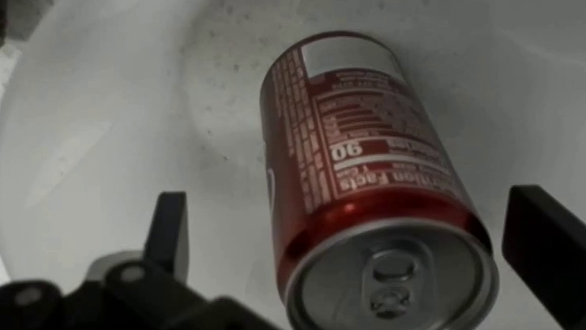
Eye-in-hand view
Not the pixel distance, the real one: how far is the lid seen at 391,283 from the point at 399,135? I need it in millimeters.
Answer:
40 millimeters
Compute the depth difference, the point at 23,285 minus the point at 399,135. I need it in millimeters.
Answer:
-59 millimeters
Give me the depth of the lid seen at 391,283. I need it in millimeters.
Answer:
154 millimeters
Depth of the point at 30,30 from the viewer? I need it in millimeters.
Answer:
211 millimeters
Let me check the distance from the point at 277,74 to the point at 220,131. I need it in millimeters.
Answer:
47 millimeters
